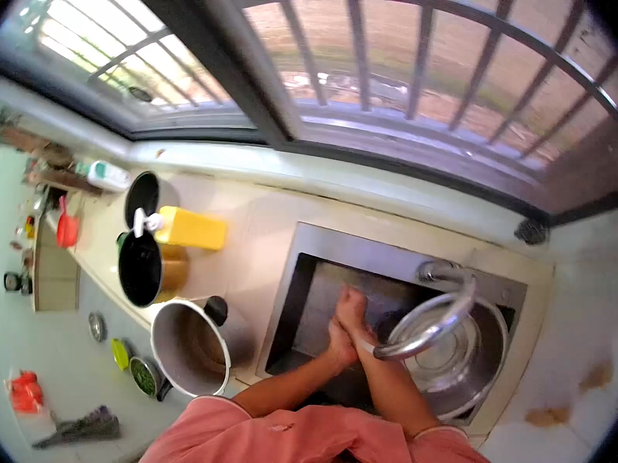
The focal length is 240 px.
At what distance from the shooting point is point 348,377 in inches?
20.88

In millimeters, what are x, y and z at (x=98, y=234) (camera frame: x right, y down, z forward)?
(-1040, 10, 833)

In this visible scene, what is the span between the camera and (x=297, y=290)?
76.8 cm

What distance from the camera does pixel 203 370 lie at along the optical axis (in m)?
0.53

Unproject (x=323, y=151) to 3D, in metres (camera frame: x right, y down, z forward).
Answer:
(0.031, -0.166, 0.475)

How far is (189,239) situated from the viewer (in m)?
0.50

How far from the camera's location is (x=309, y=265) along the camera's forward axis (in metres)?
0.76

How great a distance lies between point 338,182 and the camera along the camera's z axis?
508 mm

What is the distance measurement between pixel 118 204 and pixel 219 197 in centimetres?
59.7

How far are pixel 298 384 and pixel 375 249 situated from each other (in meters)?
0.35

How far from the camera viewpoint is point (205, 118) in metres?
0.67

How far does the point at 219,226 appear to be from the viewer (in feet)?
1.89

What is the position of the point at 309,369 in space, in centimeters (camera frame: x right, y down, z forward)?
(0.3, 28.5, 43.3)

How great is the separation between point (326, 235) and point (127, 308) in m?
0.80

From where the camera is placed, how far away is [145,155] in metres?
0.72
